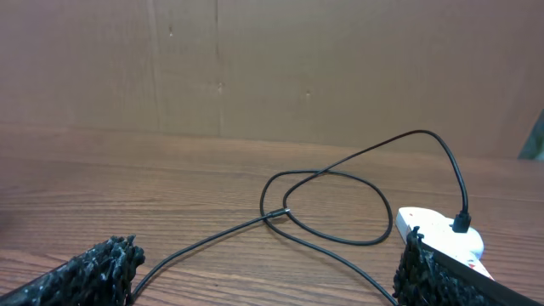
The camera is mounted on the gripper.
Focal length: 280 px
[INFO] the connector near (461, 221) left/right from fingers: 19.9 cm right
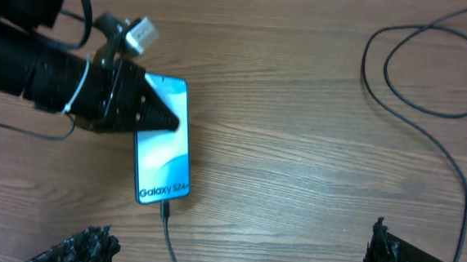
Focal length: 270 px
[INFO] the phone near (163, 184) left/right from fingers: 10.0 cm left
